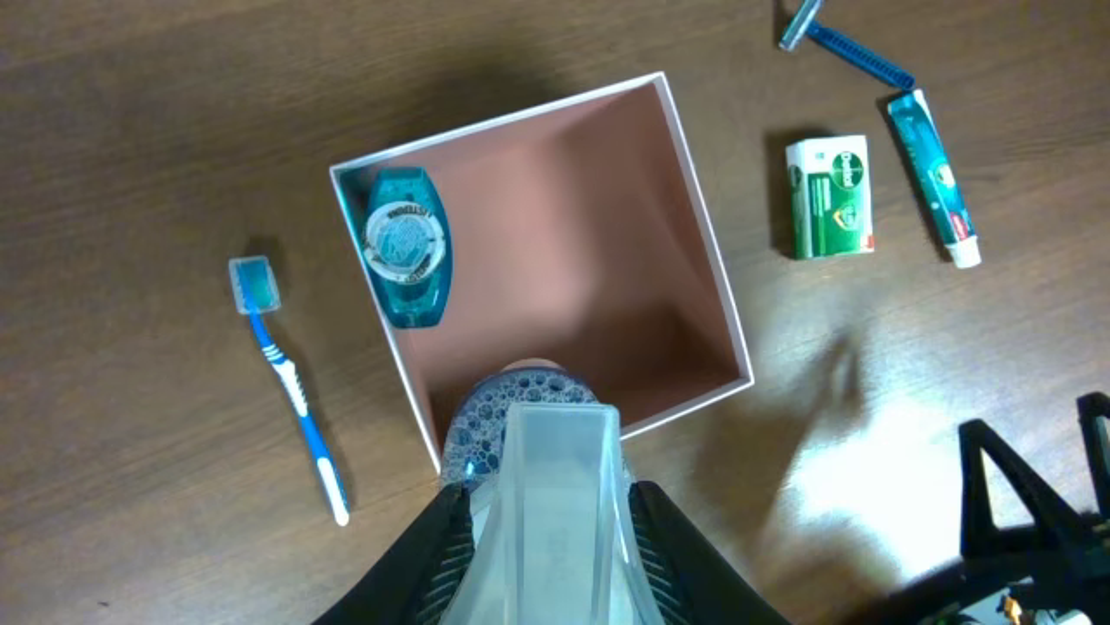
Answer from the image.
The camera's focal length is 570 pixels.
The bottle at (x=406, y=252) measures 3 cm across.
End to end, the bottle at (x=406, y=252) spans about 7 cm.
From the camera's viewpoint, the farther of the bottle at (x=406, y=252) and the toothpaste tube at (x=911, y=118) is the toothpaste tube.
